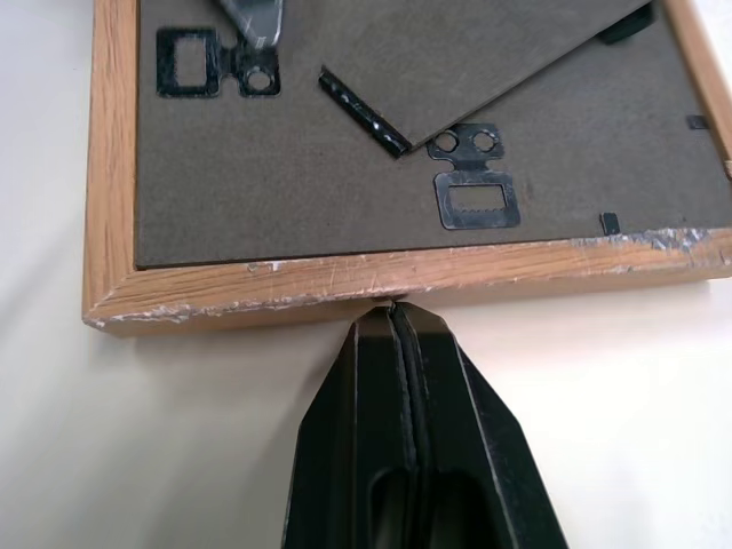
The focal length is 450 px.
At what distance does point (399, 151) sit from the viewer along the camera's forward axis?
0.102 m

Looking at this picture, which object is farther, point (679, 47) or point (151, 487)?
point (679, 47)

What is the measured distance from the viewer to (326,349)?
0.104 m

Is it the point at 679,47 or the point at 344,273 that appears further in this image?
the point at 679,47

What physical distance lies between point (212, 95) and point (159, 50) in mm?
18

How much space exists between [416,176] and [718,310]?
100mm

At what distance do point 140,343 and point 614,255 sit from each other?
112 millimetres

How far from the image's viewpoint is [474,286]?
9.7 centimetres

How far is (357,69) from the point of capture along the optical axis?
0.109 m

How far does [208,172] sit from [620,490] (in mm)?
117

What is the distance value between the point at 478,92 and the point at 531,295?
0.052 metres

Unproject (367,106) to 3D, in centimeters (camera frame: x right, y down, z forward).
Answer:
(0.2, -3.9, 10.5)

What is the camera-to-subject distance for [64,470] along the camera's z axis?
0.093 m

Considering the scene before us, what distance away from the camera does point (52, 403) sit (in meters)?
0.099

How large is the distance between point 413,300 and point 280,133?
0.048 meters

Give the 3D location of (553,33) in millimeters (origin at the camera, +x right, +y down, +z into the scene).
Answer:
(52, -65, 121)

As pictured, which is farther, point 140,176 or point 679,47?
point 679,47

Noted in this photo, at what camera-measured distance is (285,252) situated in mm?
91

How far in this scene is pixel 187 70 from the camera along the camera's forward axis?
0.104 meters

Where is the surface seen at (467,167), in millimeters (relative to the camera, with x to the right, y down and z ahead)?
(25, -25, 106)

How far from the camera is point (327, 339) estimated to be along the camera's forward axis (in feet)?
0.344
